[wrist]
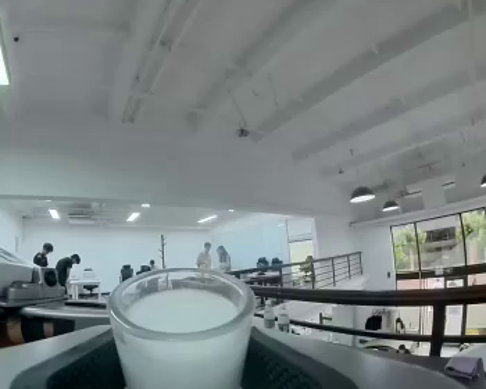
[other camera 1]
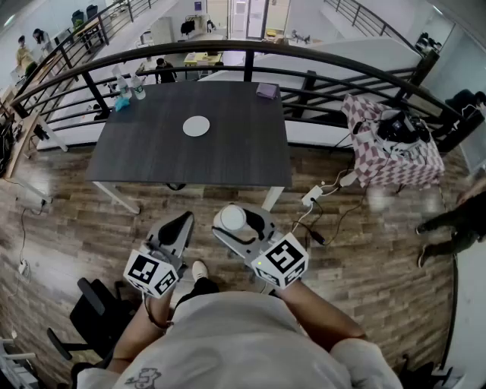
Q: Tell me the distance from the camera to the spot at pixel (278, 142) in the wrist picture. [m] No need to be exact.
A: Looks like 5.3 m.
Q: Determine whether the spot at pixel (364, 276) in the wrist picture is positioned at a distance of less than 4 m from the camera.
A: Nope
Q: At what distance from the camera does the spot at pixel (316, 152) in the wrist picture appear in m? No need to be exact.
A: It's 5.5 m away.
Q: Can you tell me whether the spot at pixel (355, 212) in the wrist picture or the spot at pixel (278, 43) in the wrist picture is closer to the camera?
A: That would be the spot at pixel (278, 43) in the wrist picture.
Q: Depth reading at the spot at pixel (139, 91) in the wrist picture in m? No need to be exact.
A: Looks like 2.6 m.
